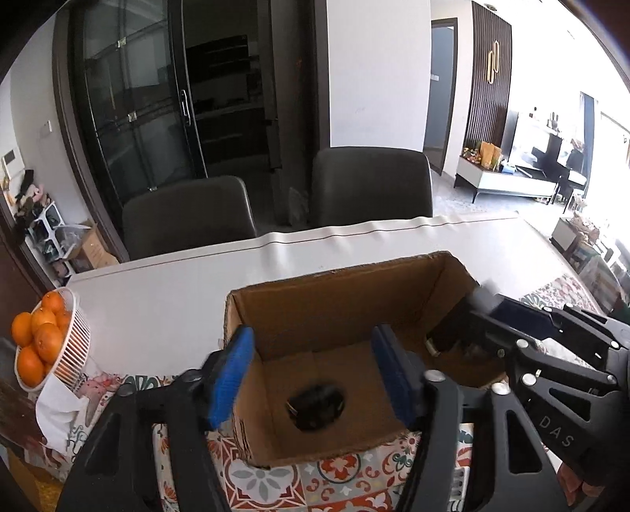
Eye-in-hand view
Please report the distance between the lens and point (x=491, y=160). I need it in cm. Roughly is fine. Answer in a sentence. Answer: Point (x=491, y=160) sits 180 centimeters from the camera.
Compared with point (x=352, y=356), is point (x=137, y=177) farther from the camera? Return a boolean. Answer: true
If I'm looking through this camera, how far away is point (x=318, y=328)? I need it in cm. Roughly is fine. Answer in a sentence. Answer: Point (x=318, y=328) sits 27 centimeters from the camera.
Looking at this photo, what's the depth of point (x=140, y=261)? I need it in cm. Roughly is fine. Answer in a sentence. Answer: From the lens, point (x=140, y=261) is about 48 centimeters away.
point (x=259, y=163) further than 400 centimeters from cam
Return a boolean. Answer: false
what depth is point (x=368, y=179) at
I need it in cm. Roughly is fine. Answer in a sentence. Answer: The camera is separated from point (x=368, y=179) by 66 centimeters.
